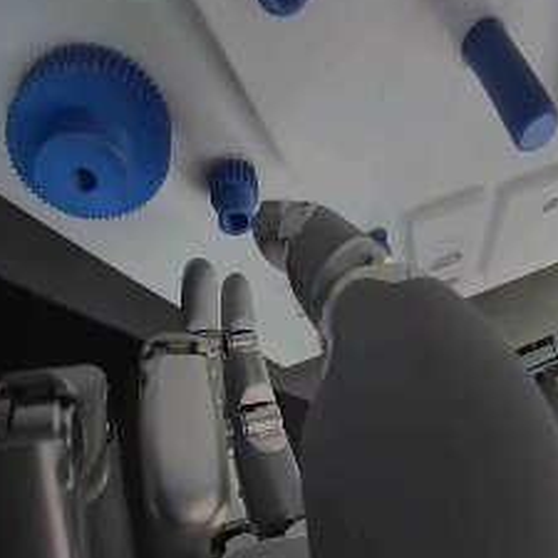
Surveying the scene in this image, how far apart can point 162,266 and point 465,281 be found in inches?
9.58

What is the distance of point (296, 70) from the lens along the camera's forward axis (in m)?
0.101

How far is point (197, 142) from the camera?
0.133m

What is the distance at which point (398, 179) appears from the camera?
0.168 meters

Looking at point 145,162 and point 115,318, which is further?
point 115,318

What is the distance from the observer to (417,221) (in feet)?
0.625

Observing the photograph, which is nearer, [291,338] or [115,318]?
[115,318]

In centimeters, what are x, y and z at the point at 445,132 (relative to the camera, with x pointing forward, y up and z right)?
(14.4, 5.8, 7.7)

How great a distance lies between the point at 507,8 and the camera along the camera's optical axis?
0.084 metres

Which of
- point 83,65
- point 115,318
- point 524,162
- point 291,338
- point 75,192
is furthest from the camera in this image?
point 291,338

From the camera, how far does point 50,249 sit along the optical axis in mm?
156

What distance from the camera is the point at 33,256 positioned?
15.5 centimetres

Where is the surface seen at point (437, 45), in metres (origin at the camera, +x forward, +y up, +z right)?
(0.096, 0.065, 0.051)

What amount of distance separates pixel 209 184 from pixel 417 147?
3.79 inches

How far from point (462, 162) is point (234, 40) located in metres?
0.133

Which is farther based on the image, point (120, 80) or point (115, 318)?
point (115, 318)

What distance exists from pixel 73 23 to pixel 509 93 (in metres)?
0.130

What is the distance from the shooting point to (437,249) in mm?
215

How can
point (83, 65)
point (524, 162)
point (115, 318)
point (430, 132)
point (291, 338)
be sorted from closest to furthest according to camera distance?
point (83, 65), point (430, 132), point (524, 162), point (115, 318), point (291, 338)

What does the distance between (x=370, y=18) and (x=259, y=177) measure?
0.078m

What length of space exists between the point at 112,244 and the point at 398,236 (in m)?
0.168

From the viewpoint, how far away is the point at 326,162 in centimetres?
13.7

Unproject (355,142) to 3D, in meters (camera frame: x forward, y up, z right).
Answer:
(0.130, 0.045, 0.030)
